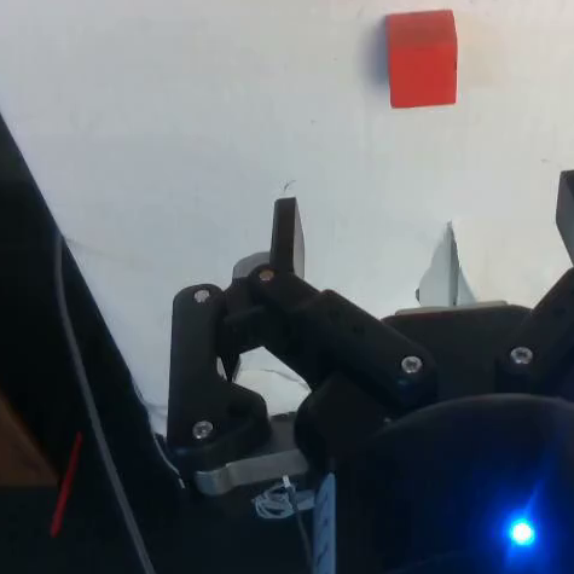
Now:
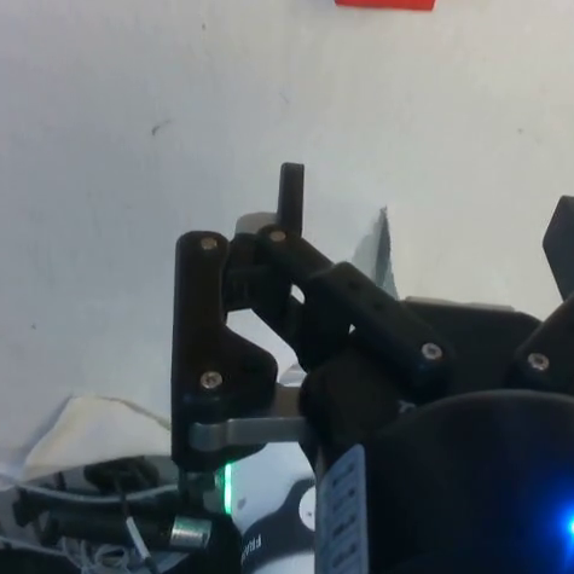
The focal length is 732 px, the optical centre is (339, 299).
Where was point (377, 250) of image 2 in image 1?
[450, 253]
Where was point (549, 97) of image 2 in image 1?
[558, 137]
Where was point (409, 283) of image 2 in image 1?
[475, 274]
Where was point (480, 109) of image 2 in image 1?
[508, 150]
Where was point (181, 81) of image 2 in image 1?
[300, 155]
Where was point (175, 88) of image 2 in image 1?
[296, 160]
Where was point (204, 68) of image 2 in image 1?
[314, 146]
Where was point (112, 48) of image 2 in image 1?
[255, 141]
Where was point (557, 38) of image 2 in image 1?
[556, 99]
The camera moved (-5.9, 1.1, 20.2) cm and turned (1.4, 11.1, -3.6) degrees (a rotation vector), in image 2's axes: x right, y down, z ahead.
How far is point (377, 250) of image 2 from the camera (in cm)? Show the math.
Match in image 1: (450, 253)
Lens distortion: small
Without the rotation = (450, 253) rotated by (-1.4, -11.1, 3.6) degrees = (309, 274)
Shift in x = 309 - 377 = -68 px
Pixels from centre = 309 - 339 = -30 px
Depth = (focal length * move right - pixels from centre * move ahead) / shift = (732 * (-5.9) - (-30) * 20.2) / (-68) = (-4318.8 - (-606)) / (-68) = -3712.8 / (-68) = 54.6 cm
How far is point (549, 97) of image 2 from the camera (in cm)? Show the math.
Match in image 1: (558, 137)
Lens distortion: small
Without the rotation = (558, 137) rotated by (-1.4, -11.1, 3.6) degrees = (418, 171)
Shift in x = 418 - 549 = -131 px
Pixels from centre = 418 - 339 = 79 px
Depth = (focal length * move right - pixels from centre * move ahead) / shift = (732 * (-5.9) - 79 * 20.2) / (-131) = (-4318.8 - 1595.8) / (-131) = -5914.6 / (-131) = 45.1 cm
